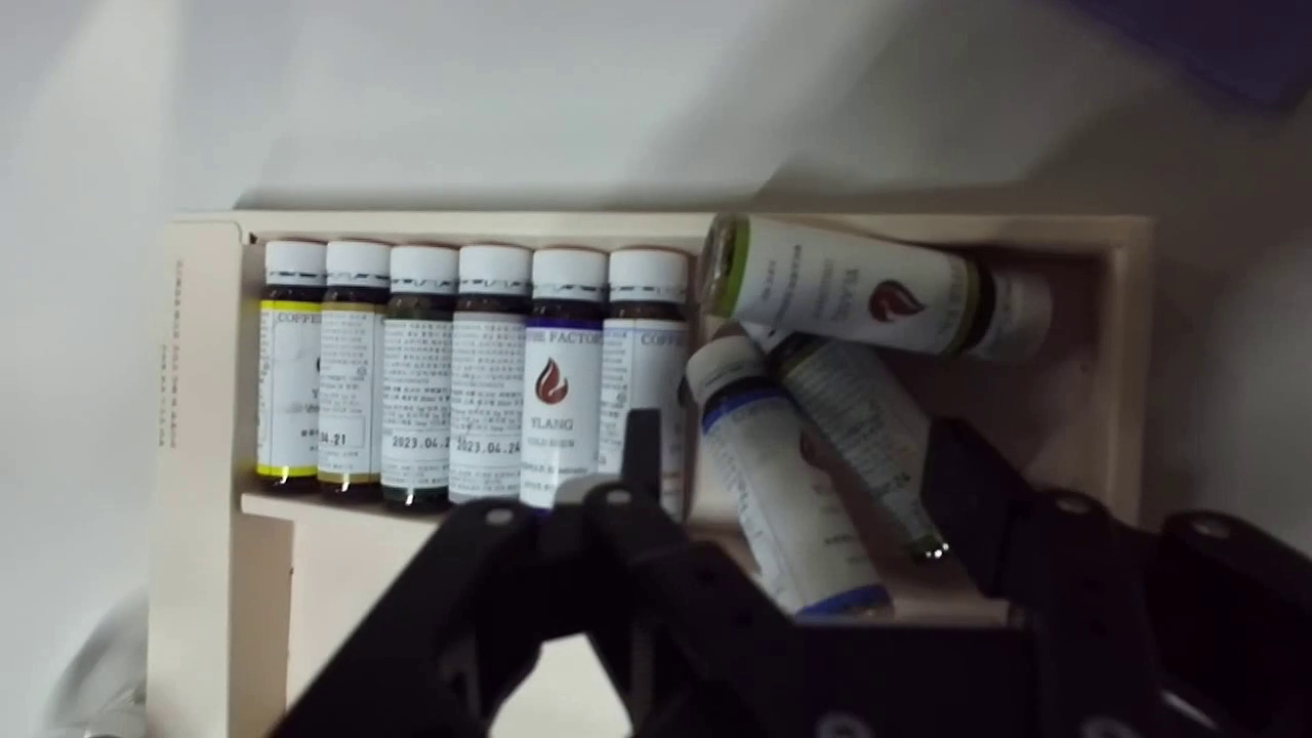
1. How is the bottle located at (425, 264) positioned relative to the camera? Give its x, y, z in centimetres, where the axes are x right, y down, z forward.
[-6.8, -3.1, 21.7]
